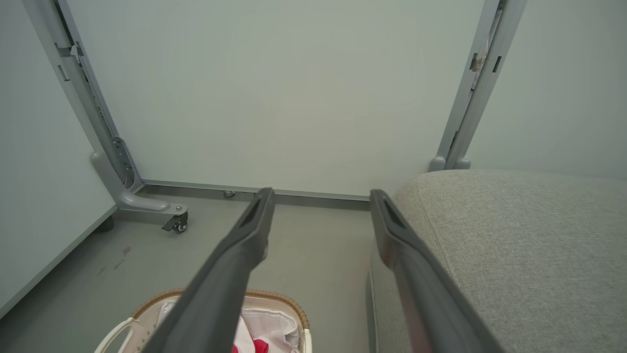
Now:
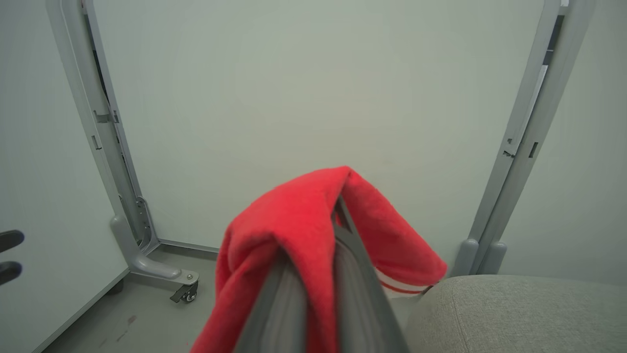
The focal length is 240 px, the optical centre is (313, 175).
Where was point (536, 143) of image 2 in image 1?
[499, 57]
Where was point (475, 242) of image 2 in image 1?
[442, 159]
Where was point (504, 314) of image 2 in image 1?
[458, 189]
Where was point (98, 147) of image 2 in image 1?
[66, 78]
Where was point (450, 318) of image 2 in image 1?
[413, 198]
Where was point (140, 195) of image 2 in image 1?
[117, 135]
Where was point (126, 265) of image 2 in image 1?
[113, 202]
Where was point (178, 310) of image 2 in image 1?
[171, 239]
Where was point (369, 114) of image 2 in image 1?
[343, 31]
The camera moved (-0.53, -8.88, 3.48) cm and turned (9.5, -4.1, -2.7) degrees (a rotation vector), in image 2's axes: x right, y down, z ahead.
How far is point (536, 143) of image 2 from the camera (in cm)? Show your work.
In image 1: (499, 57)
Lens distortion: too large to triangulate
Depth: about 49.7 cm
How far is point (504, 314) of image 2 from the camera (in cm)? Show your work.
In image 1: (458, 189)
Lens distortion: too large to triangulate
Depth: about 29.5 cm
